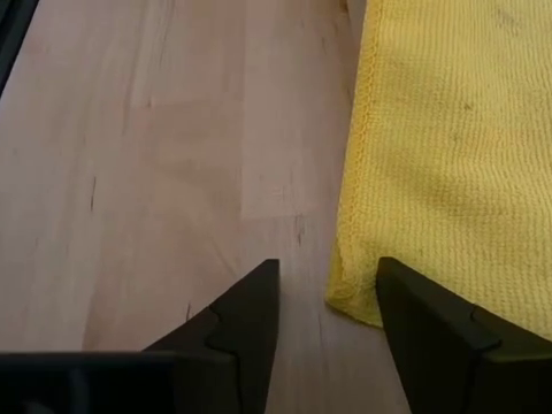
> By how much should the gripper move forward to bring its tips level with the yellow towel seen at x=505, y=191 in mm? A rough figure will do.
approximately 8 millimetres
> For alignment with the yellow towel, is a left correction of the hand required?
no
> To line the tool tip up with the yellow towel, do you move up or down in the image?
up
